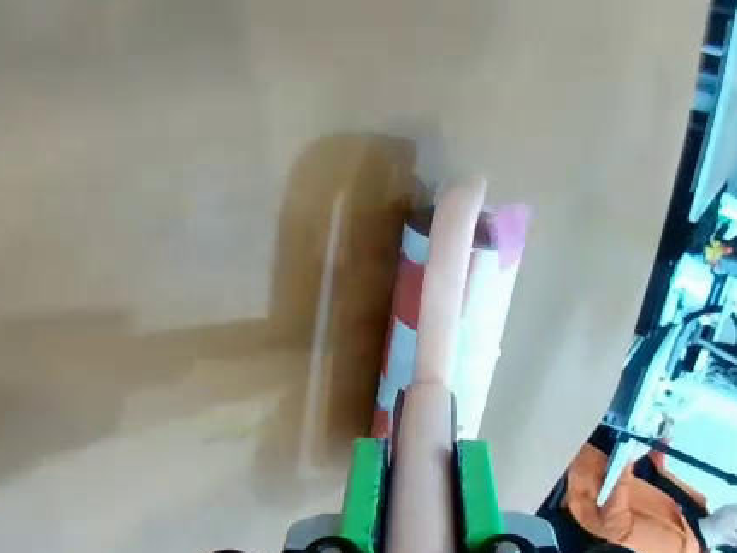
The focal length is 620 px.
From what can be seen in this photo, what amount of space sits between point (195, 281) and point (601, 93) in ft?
0.898

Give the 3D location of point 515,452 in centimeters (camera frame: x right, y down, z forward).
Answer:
(10.5, 12.6, 42.4)

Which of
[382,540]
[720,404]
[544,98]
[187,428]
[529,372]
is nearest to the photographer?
[382,540]

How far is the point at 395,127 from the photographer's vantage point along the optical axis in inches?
7.12

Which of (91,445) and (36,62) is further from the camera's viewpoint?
(91,445)

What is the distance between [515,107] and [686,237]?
1519mm

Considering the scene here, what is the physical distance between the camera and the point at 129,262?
12.1cm

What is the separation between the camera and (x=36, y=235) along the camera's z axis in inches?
4.03

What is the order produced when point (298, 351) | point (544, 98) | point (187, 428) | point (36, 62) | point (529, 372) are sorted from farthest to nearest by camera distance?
point (529, 372)
point (544, 98)
point (298, 351)
point (187, 428)
point (36, 62)

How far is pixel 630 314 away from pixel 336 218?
0.554 m

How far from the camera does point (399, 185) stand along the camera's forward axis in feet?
0.635

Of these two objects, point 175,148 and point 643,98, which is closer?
point 175,148

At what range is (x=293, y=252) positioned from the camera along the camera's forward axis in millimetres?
163

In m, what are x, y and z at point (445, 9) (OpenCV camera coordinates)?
(0.023, -0.083, 0.180)

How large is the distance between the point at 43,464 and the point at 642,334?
1.655 meters

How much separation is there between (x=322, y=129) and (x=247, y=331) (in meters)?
0.055

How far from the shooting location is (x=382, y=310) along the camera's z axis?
0.685 feet

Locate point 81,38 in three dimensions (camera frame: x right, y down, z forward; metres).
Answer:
(-0.051, -0.042, 0.096)

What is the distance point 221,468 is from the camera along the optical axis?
0.540 ft

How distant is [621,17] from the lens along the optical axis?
0.316 m

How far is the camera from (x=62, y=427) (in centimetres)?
11.8

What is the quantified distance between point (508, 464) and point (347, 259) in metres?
0.289

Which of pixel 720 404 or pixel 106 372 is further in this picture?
pixel 720 404
